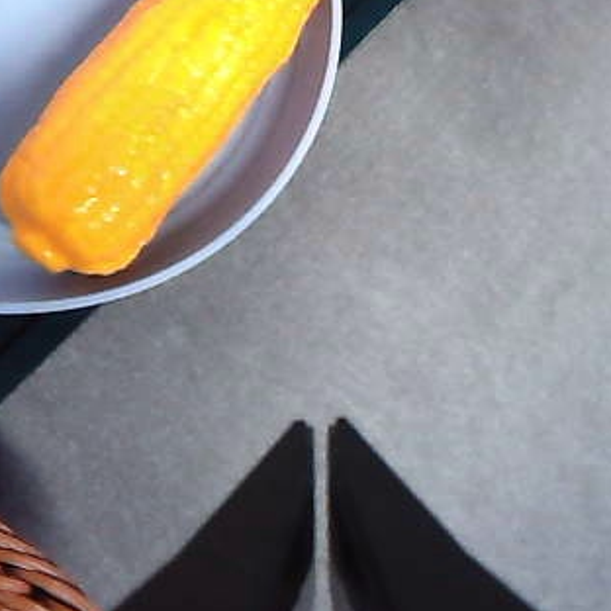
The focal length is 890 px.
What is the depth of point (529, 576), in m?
0.319
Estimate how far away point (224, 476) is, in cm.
28.8
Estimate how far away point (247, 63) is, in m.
0.266
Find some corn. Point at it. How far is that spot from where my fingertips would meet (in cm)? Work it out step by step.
Where the fingertips would meet: pixel (329, 443), depth ~ 12.3 cm
Corn: pixel (165, 89), depth ~ 25.0 cm
Forward = object depth - fingertip depth = 25.0 - 12.3 = 12.7 cm
Right of the fingertips ~ -4.5 cm
Down from the fingertips ~ -6.9 cm
Distance = sqrt(forward**2 + right**2 + down**2) = sqrt(12.7**2 + (-4.5)**2 + (-6.9)**2) = 15.1 cm
